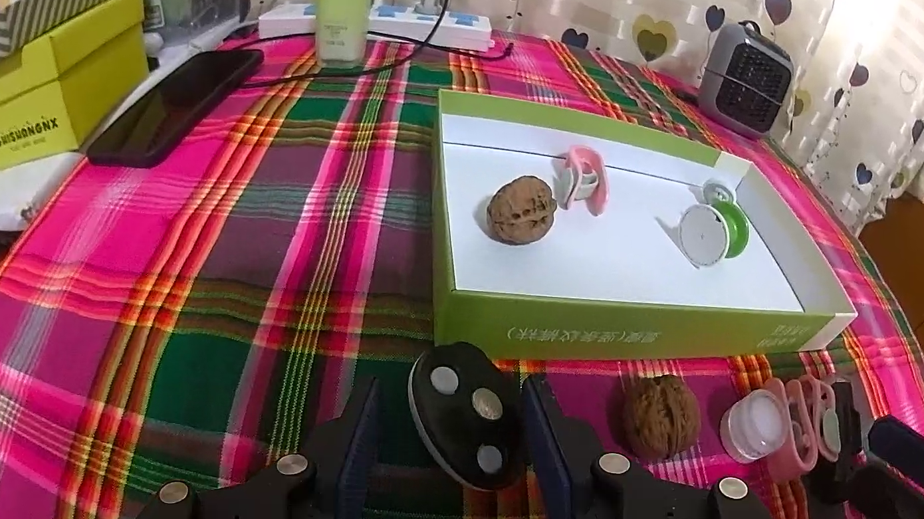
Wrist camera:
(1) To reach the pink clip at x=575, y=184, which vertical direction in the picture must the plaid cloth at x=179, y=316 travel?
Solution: Up.
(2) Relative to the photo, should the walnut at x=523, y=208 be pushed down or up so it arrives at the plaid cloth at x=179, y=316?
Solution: Down.
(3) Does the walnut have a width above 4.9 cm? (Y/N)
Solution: N.
